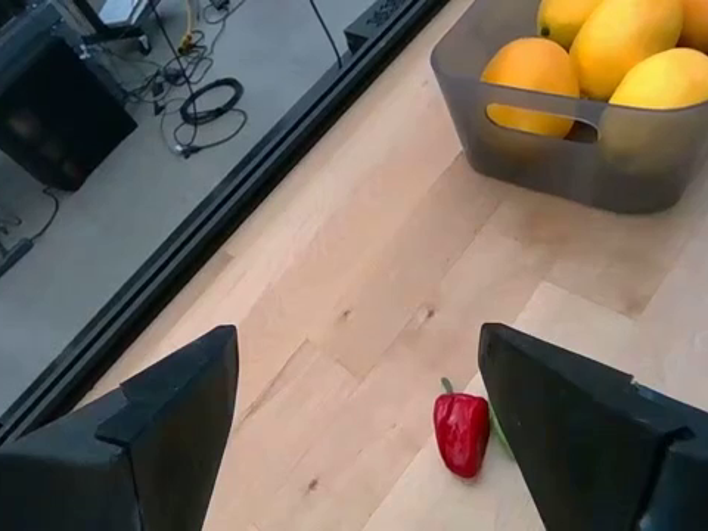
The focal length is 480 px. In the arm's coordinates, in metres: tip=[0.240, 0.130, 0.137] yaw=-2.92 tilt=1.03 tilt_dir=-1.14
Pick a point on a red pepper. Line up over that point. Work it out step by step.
Red pepper: pixel (460, 432)
Going straight down, the gripper lands at: (443, 492)
Gap right in the image ≈ 0.014 m
Gap up in the image ≈ 0.018 m
Image right, in the arm's axes = (cos(yaw), sin(yaw)) = (cos(-2.92), sin(-2.92)) = (-0.976, -0.220)
Image up, in the arm's axes = (-sin(yaw), cos(yaw)) = (0.220, -0.976)
Move = gap right · image right + gap up · image up = 0.014 · (-0.976, -0.220) + 0.018 · (0.220, -0.976) = (-0.010, -0.021) m
New position = tip + move = (0.240, 0.130) + (-0.010, -0.021) = (0.230, 0.109) m
Length of the move = √((-0.010)² + (-0.021)²) = 0.023 m
Lined up before the move (within 0.02 m)? 0.023 ≥ 0.02, so no
